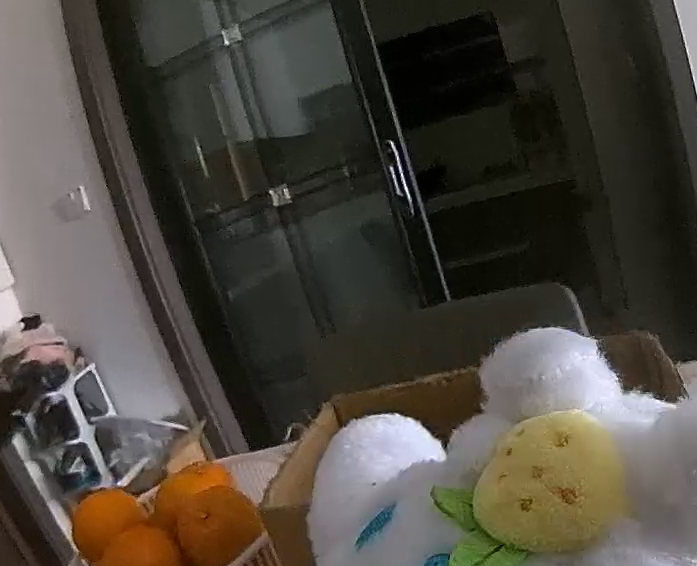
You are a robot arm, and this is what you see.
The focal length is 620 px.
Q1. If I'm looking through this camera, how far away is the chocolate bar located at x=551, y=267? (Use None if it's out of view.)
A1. None

Q2. How far is the surface at x=347, y=416 away from the box located at x=447, y=400? (Use None if it's out of view.)
A2. 0.07 meters

